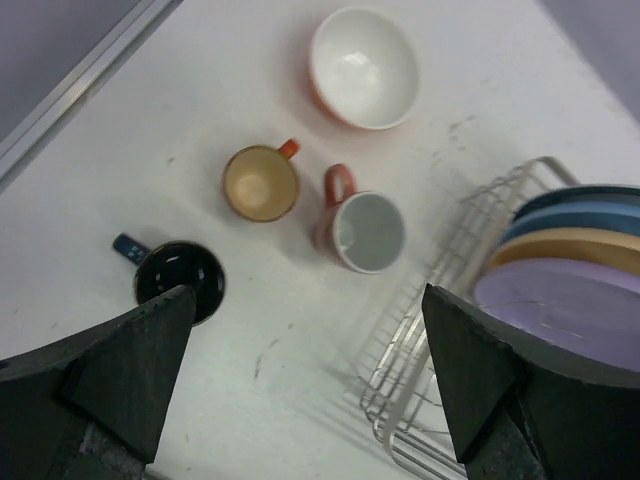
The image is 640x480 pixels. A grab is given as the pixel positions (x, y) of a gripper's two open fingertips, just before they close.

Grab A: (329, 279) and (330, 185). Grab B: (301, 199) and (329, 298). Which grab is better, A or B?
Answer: A

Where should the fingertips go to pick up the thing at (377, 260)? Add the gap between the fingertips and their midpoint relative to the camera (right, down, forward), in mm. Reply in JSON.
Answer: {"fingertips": [[352, 184], [361, 284]], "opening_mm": 90, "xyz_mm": [27, -8, 348]}

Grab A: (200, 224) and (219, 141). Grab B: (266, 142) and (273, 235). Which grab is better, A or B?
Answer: B

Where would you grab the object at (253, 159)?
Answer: [[223, 152], [284, 226]]

